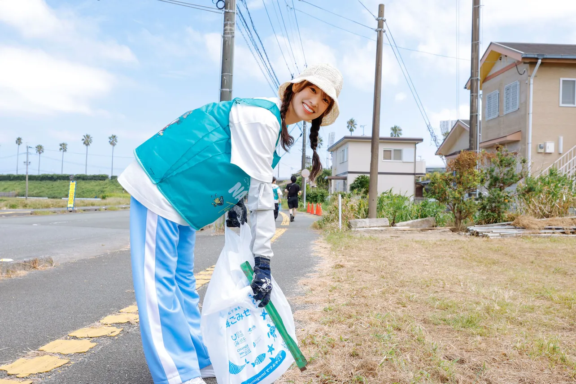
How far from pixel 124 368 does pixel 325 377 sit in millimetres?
1168

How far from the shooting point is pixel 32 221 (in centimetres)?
1542

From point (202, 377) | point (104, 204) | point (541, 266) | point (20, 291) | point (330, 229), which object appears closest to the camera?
point (202, 377)

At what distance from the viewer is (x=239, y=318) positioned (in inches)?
81.1

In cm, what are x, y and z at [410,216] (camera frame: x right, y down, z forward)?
(366, 74, 1292)

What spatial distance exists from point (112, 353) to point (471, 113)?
13.8 meters

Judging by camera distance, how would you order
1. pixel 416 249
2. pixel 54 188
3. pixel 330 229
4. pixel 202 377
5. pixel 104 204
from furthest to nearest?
pixel 54 188, pixel 104 204, pixel 330 229, pixel 416 249, pixel 202 377

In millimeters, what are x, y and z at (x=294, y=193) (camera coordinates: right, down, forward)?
(248, 74, 17688)

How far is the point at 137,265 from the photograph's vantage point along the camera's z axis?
1.97 metres

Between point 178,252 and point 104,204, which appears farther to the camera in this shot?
point 104,204

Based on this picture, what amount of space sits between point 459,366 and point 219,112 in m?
1.92

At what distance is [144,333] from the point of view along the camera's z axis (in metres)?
1.92

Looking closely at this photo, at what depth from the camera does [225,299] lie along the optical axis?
2033 millimetres

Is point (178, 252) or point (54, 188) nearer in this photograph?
point (178, 252)

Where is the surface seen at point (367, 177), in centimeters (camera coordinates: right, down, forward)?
(620, -116, 3378)

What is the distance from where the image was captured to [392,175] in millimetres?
35219

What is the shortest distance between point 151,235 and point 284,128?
84cm

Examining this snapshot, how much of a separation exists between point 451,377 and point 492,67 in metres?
20.3

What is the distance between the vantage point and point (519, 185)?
36.1 feet

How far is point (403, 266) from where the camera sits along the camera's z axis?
5.85m

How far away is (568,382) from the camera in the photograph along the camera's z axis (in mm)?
2215

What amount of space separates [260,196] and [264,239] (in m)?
0.20

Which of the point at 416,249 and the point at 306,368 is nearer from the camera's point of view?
the point at 306,368
